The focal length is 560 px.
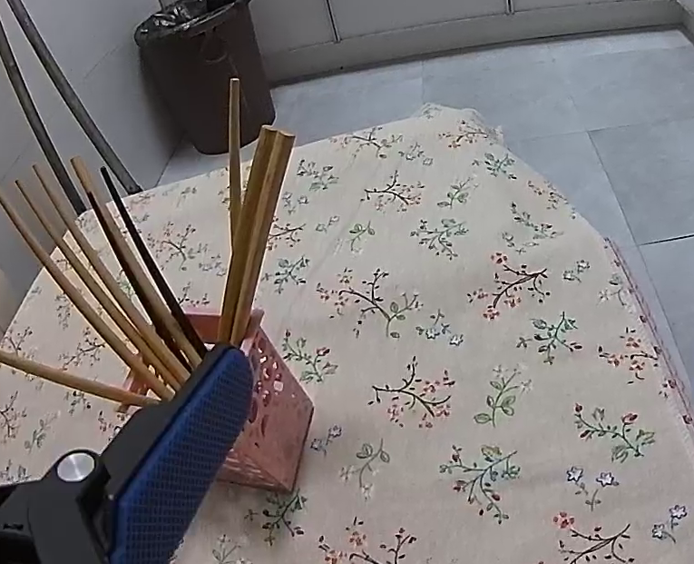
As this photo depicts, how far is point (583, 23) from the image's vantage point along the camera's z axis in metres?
1.120

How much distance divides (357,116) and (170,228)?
2.255ft

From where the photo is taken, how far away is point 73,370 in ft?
1.556

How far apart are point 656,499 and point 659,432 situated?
4.4 centimetres

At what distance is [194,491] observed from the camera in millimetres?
90

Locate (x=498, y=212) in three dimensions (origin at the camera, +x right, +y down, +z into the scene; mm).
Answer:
(126, -58, 451)

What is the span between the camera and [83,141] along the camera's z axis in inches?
36.41

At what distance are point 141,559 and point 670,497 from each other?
295mm

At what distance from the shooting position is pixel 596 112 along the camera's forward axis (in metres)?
0.951

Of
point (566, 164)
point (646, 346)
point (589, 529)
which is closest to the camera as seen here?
point (589, 529)

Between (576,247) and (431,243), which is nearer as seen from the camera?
(576,247)

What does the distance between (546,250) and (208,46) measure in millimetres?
844

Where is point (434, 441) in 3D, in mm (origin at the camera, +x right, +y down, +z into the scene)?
(52, 102, 344)

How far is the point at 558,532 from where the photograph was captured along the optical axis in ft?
0.919

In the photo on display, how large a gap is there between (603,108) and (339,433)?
87.9 cm

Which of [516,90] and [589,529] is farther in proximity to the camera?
[516,90]

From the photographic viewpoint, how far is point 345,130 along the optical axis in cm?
112.1

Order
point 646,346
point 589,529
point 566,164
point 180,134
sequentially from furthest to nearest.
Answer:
point 180,134, point 566,164, point 646,346, point 589,529

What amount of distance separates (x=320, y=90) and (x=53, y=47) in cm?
64.5

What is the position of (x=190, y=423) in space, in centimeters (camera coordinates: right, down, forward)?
(-2.7, 2.4, 9.1)

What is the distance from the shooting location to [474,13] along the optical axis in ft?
3.743

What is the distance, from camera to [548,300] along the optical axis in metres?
0.387

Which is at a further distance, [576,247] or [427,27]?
[427,27]
